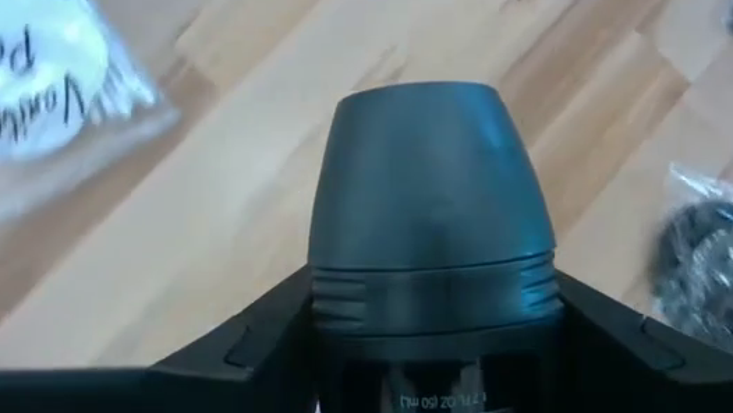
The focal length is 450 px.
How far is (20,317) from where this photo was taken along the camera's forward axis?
0.722ft

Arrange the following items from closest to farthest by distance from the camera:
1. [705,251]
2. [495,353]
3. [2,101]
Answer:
[495,353] → [2,101] → [705,251]

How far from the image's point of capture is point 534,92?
233mm

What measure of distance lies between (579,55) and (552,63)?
16mm

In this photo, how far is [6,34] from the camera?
0.666ft

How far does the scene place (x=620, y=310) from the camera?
0.249 ft

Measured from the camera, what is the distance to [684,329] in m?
0.224

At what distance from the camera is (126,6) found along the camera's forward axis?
0.757ft

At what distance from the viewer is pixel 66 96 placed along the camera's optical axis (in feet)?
0.684

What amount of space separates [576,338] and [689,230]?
0.659ft

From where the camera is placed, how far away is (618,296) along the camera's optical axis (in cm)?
22.7

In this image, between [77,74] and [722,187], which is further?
[722,187]

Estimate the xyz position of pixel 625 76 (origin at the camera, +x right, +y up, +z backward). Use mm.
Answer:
(140, 71, -235)

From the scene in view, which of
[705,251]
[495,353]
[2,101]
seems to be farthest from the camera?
[705,251]

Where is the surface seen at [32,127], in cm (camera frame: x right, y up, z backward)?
(-14.8, 3.5, -20.6)

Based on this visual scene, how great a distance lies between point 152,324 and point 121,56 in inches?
5.10

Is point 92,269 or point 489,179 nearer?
point 489,179

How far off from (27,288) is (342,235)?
21.2 cm

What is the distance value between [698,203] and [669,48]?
0.086 metres

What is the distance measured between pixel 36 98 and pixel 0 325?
0.108 m

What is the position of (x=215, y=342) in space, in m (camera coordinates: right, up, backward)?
(-0.022, -0.019, -0.066)

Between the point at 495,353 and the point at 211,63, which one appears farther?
the point at 211,63

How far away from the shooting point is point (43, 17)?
8.22 inches
